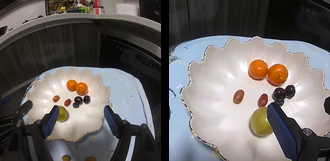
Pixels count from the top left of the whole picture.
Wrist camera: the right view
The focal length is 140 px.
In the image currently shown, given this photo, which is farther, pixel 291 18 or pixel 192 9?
pixel 291 18

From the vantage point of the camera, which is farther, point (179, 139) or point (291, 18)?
point (291, 18)

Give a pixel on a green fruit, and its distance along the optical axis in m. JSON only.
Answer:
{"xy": [259, 125], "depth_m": 0.206}

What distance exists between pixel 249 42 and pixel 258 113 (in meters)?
0.18

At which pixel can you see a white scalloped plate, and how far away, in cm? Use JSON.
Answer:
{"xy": [197, 135], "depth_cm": 15.1}

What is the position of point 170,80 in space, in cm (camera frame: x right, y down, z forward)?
(-17.3, 0.2, 27.1)

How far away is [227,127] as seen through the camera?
22.8 cm

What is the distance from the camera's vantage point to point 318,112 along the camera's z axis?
0.825ft

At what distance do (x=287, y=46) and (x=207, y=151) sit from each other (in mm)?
388

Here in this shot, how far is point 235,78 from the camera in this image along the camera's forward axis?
30.8cm

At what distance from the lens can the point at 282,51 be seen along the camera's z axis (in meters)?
0.33

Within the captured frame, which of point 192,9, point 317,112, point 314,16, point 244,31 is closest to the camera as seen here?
point 317,112

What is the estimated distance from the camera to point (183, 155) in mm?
183

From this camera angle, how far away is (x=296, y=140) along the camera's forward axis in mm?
75

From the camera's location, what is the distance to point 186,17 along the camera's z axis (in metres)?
0.40

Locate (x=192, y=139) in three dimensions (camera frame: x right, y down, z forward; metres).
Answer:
(-0.092, 0.104, 0.205)

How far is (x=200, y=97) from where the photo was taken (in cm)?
23.1

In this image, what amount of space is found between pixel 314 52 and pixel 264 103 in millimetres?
305

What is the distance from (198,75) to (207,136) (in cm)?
11.7
